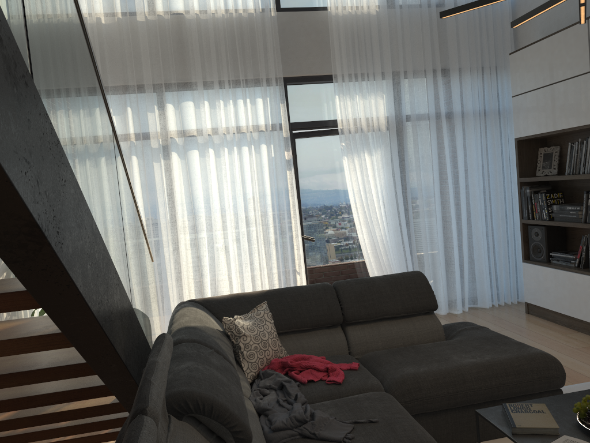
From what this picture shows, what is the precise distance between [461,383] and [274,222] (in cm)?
256

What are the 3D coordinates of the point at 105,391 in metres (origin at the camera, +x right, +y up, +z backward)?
(-0.76, -0.68, -2.05)

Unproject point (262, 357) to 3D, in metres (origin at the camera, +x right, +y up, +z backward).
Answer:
(-0.18, -0.76, -2.86)

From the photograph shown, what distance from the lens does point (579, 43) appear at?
393cm

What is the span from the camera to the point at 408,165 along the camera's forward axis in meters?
5.03

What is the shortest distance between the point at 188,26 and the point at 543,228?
12.1 feet

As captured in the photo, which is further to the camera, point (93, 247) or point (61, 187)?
point (93, 247)

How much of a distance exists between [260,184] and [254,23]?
1508 millimetres

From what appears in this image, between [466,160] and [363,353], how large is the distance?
9.21 ft

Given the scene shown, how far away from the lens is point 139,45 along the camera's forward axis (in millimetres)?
4574

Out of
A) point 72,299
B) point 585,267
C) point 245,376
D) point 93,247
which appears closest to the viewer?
point 72,299

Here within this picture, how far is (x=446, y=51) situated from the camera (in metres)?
5.12

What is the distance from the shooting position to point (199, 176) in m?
4.77

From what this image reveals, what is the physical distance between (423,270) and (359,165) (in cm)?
128

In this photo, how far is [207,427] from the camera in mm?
1770

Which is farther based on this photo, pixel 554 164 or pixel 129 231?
pixel 554 164

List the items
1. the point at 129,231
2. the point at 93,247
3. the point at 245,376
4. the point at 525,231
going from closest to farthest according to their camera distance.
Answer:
1. the point at 93,247
2. the point at 129,231
3. the point at 245,376
4. the point at 525,231

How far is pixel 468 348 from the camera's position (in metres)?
2.92

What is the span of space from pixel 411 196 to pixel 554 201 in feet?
4.22

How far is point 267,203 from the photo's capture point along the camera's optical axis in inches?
194

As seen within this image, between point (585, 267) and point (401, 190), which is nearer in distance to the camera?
point (585, 267)

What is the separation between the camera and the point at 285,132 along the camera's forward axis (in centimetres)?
478

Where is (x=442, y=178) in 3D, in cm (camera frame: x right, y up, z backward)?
(148, 43, -513)
